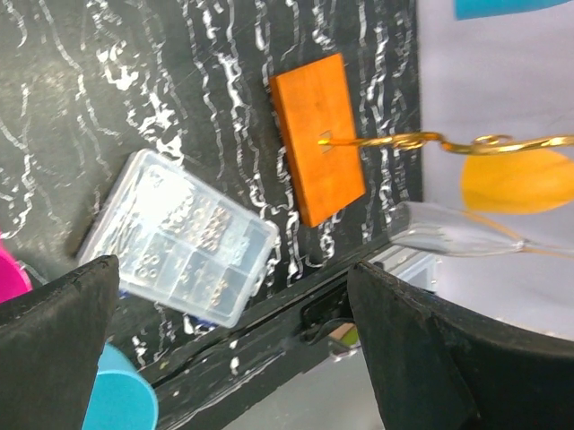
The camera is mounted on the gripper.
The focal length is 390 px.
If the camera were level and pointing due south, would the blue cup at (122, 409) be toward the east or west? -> east
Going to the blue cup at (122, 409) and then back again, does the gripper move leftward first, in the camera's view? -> yes
